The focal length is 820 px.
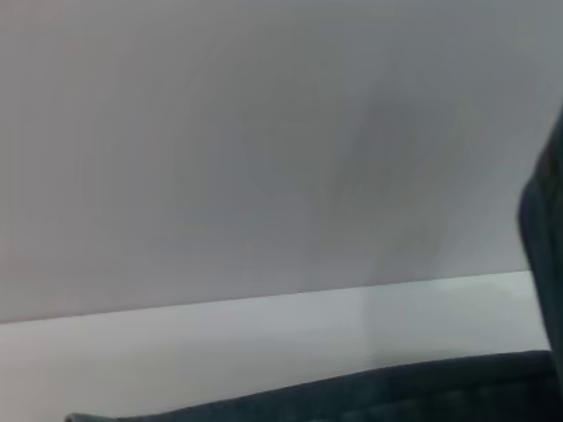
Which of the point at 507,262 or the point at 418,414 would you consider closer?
the point at 418,414

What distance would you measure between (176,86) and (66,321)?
4.53 inches

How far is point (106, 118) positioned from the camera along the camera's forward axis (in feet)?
0.950

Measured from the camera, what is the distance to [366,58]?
312 millimetres

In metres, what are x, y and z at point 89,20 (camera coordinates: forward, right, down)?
(0.266, -0.062, -0.061)

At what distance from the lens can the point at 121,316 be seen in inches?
13.74

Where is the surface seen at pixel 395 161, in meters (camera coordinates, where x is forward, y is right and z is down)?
(0.350, 0.049, -0.021)

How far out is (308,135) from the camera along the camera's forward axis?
32.5 cm

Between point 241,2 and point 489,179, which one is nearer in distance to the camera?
point 241,2

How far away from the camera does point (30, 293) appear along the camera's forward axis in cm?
32.7

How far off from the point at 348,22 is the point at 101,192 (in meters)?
0.112

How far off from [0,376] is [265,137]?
5.27 inches

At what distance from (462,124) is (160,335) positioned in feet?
0.515

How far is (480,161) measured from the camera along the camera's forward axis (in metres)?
0.369

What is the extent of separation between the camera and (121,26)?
27.1 centimetres

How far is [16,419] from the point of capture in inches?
11.79

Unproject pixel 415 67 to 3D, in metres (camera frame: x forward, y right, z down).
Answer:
(0.323, 0.054, -0.057)

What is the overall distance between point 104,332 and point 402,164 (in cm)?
14.4

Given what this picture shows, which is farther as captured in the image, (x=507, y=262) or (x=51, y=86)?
(x=507, y=262)

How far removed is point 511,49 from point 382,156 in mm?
69

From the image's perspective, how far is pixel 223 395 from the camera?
325 millimetres
